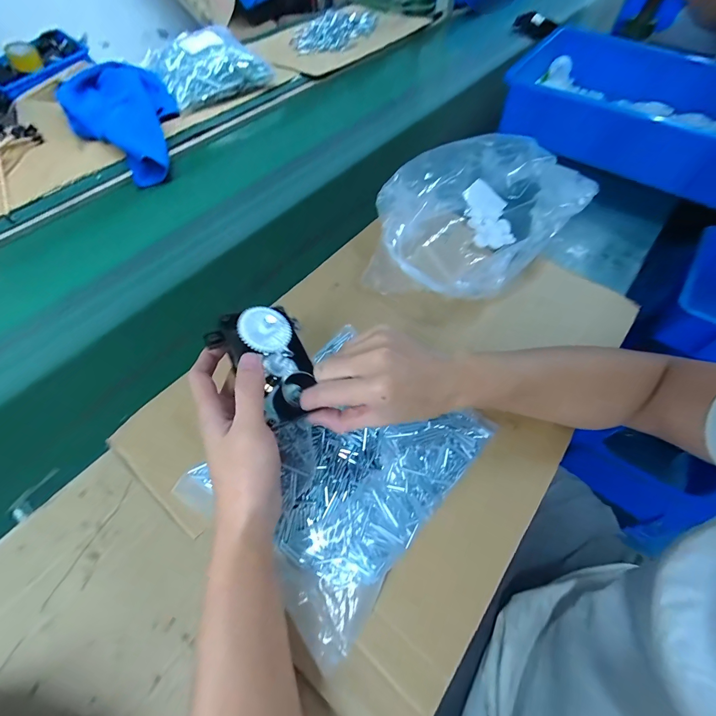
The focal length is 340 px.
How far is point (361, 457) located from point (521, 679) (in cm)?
24.8

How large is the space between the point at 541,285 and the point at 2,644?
0.61 meters

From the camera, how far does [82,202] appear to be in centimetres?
55.4

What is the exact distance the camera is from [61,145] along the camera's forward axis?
0.65 m

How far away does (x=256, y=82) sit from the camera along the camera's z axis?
0.75m

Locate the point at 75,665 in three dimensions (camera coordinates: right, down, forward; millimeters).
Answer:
(-207, 226, 252)

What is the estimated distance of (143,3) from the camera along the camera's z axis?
190.7 cm

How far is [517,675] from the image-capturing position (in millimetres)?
314

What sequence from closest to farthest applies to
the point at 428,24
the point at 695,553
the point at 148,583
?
the point at 695,553, the point at 148,583, the point at 428,24

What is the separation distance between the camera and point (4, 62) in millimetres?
1511

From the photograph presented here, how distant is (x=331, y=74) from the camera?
893 millimetres

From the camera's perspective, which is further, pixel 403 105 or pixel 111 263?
pixel 403 105

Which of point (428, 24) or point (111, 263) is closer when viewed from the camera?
point (111, 263)

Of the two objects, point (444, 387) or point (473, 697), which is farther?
point (473, 697)

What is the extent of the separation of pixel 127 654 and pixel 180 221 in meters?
0.64

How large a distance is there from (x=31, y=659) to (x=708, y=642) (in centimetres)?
45.1

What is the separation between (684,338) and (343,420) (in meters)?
0.69

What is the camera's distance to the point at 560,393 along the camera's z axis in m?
0.32

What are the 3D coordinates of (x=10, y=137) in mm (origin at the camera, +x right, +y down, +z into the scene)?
(-640, -407, 634)

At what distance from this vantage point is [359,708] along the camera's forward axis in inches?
9.36

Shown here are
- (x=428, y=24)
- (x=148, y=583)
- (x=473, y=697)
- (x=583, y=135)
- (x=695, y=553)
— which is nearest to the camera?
(x=695, y=553)

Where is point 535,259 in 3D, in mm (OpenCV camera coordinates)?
(227, -126, 440)

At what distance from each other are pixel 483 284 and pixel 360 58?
34.96 inches
